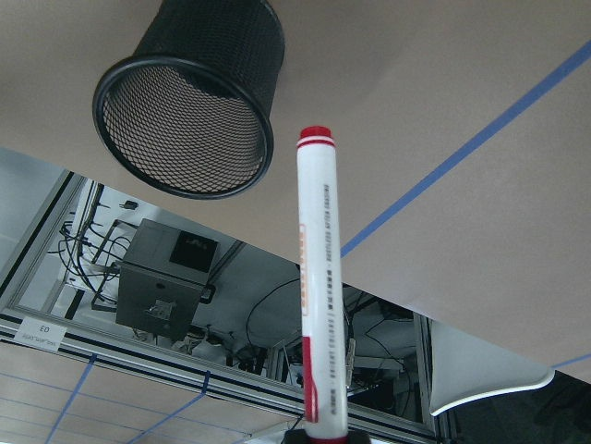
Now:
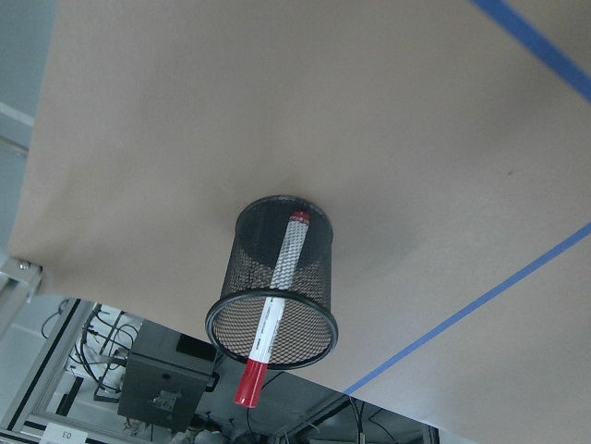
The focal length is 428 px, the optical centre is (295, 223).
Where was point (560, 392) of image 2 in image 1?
[561, 272]
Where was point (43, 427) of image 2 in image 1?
[20, 321]
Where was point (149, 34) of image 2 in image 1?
out of view
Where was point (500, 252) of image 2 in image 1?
[500, 66]
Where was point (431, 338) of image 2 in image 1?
[413, 199]
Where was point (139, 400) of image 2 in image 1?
[136, 310]
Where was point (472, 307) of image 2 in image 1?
[462, 155]
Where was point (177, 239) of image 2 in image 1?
[89, 54]
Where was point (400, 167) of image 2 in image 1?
out of view
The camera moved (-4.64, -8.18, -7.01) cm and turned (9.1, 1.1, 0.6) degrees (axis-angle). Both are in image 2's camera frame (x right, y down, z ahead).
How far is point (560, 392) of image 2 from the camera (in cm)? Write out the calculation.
Match in image 1: (561, 272)
Lens distortion: small
Corrected for the turn = (561, 272) rotated by (-9.1, -1.1, -0.6) degrees = (559, 339)
Parallax in y = 339 - 392 = -53 px
Pixels from centre = 339 - 223 = 116 px
Depth = (focal length * move down - pixels from centre * move ahead) / parallax = (428 * (-8.18) - 116 * (-7.01)) / (-53) = (-3501.04 - (-813.16)) / (-53) = -2687.88 / (-53) = 50.7 cm
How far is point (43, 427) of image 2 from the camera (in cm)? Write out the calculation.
Match in image 1: (20, 321)
Lens distortion: small
Corrected for the turn = (20, 321) rotated by (-9.1, -1.1, -0.6) degrees = (-5, 401)
Parallax in x = -5 - 43 = -48 px
Pixels from centre = -5 - 295 = -300 px
Depth = (focal length * move right - pixels from centre * move ahead) / parallax = (428 * (-4.64) - (-300) * (-7.01)) / (-48) = (-1985.92 - 2103) / (-48) = -4088.92 / (-48) = 85.2 cm
